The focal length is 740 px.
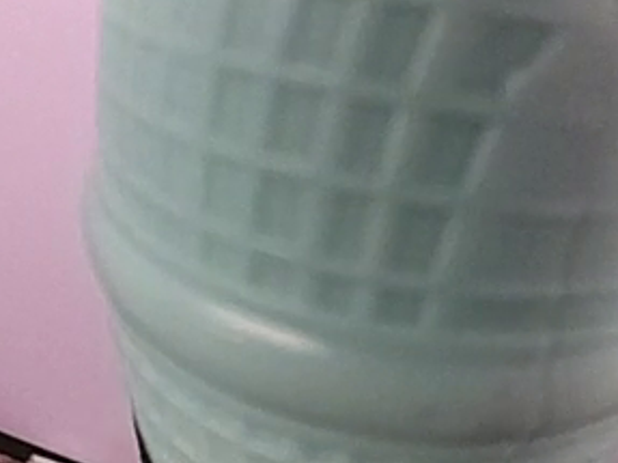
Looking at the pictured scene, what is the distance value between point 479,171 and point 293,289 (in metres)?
0.01

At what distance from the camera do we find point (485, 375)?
4.9cm

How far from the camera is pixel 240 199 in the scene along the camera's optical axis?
0.05 m

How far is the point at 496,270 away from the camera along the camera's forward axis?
46 millimetres

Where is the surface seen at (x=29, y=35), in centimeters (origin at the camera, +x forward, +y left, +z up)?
(43.7, 17.9, 12.5)

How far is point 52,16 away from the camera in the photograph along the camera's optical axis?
42.7cm

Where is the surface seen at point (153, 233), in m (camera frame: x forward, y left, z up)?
(0.052, 0.011, 0.000)

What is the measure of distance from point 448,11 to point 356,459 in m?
0.03

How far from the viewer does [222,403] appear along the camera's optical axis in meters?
0.05

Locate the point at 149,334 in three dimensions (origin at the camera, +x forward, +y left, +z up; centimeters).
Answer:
(5.4, 1.2, -0.8)

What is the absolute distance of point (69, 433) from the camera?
0.59m

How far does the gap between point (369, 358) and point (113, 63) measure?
0.03 metres

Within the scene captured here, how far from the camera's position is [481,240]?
0.05 m

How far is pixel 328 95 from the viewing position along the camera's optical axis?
43mm

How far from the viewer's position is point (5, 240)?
1.686 feet
